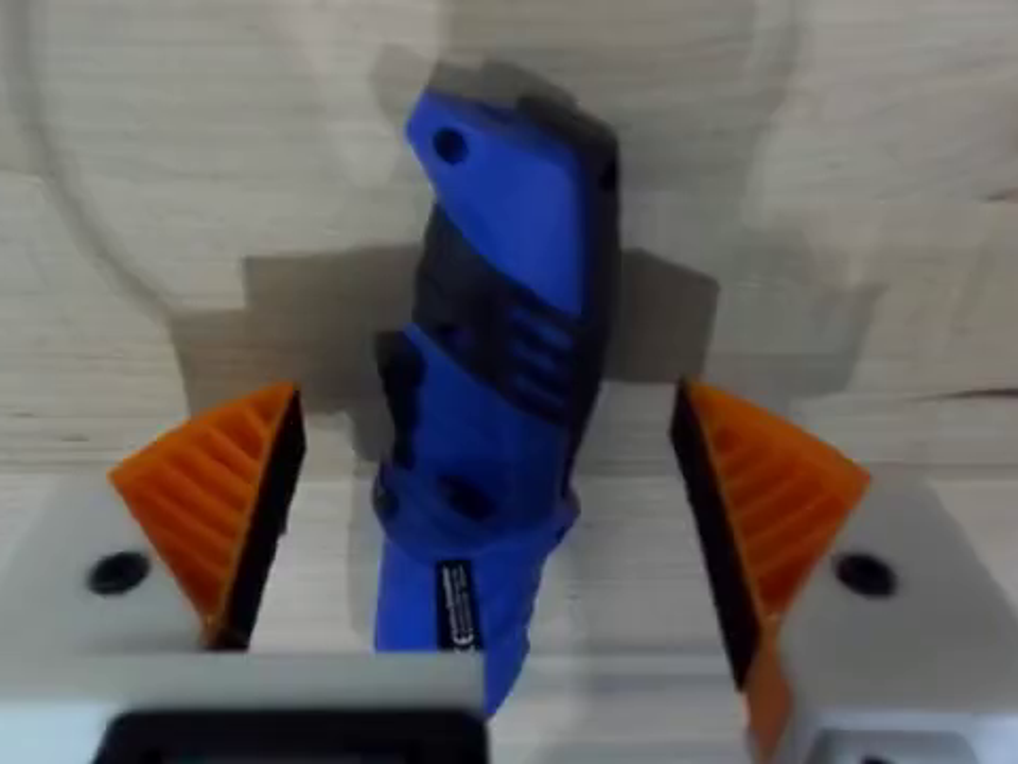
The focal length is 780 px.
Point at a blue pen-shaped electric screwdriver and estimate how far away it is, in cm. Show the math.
Position in the image: (490, 363)
Edge pixels: (381, 377), (591, 405)
Size in the image = √((591 - 381)² + (405 - 377)²) = 212 px
Actual size ≈ 5.0 cm
Distance = focal length · actual size / size in the image = 780 · 5.0 / 212 = 18.4 cm
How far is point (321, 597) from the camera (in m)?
0.262
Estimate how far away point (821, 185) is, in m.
0.192
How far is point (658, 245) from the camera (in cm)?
19.8
